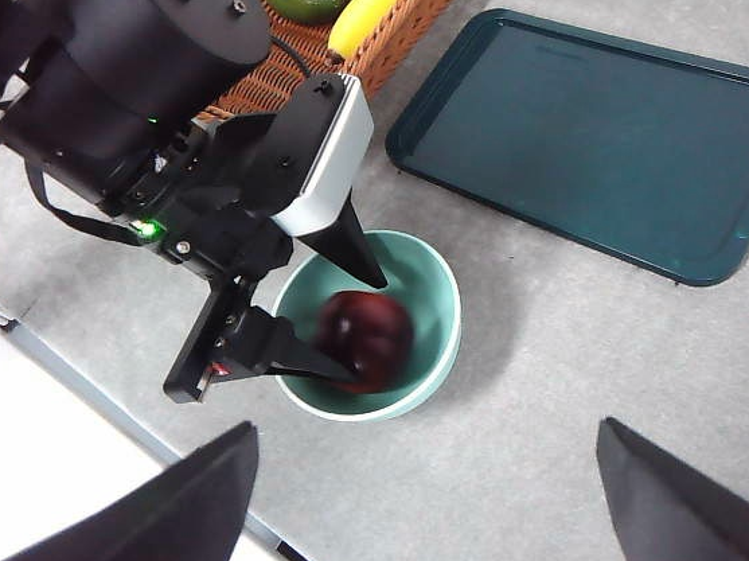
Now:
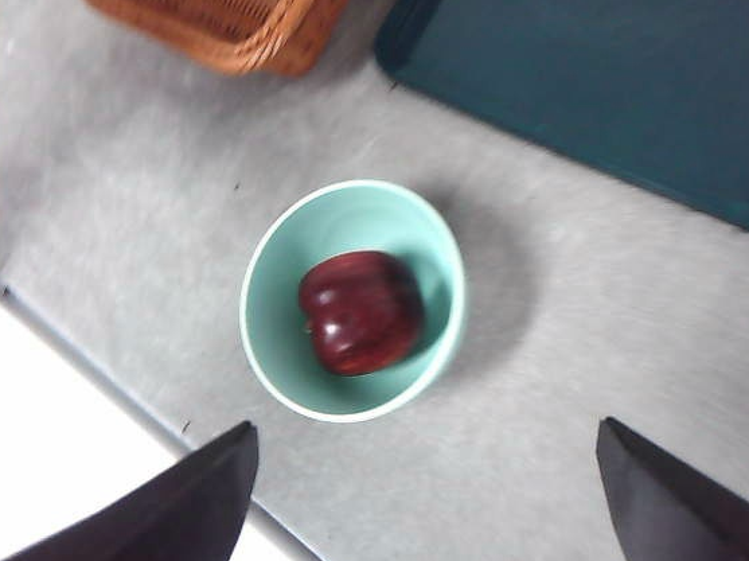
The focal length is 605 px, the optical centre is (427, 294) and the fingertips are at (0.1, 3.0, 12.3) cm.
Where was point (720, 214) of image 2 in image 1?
[661, 270]
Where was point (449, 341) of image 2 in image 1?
[443, 363]
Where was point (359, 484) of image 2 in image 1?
[357, 497]
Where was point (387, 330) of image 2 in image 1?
[391, 349]
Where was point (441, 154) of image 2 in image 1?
[438, 222]
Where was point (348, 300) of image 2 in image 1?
[358, 326]
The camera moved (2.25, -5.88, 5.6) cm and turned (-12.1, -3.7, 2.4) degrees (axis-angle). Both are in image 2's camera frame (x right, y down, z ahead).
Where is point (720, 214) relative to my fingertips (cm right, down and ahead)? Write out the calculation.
In image 1: (661, 270)
Lens distortion: small
With the camera's turn undone = (661, 270) rotated by (12.1, 3.7, -2.4) degrees = (712, 125)
Parallax in y = 125 - 214 = -89 px
Pixels from centre = 125 - 294 = -169 px
Depth = (focal length × move down - pixels from centre × move ahead) / parallax = (605 × (-5.88) - (-169) × 5.6) / (-89) = (-3557.4 - (-946.4)) / (-89) = -2611 / (-89) = 29.3 cm
Right of the camera = (x - centre x) × depth / focal length = (720 - 427) × 29.3 / 605 = 14.2 cm
Down from the camera = (y - centre y) × depth / focal length = (214 - 294) × 29.3 / 605 = -3.9 cm
Offset = (right, down, depth) - fingertips = (14.2, -3.9, 29.3) - (0.1, 3.0, 12.3) = (14.1, -6.9, 17.0) cm
Between the fingers? no
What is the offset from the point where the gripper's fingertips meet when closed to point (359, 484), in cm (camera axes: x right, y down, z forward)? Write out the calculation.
In image 1: (357, 497)
Lens distortion: small
With the camera's turn undone = (357, 497) rotated by (12.1, 3.7, -2.4) degrees = (404, 364)
Parallax in y = 364 - 484 = -120 px
Pixels from centre = 364 - 294 = 70 px
Depth = (focal length × move down - pixels from centre × move ahead) / parallax = (605 × (-5.88) - 70 × 5.6) / (-120) = (-3557.4 - 392) / (-120) = -3949.4 / (-120) = 32.9 cm
Right of the camera = (x - centre x) × depth / focal length = (359 - 427) × 32.9 / 605 = -3.7 cm
Down from the camera = (y - centre y) × depth / focal length = (484 - 294) × 32.9 / 605 = 10.3 cm
Offset = (right, down, depth) - fingertips = (-3.7, 10.3, 32.9) - (0.1, 3.0, 12.3) = (-3.8, 7.3, 20.6) cm
Between the fingers? no
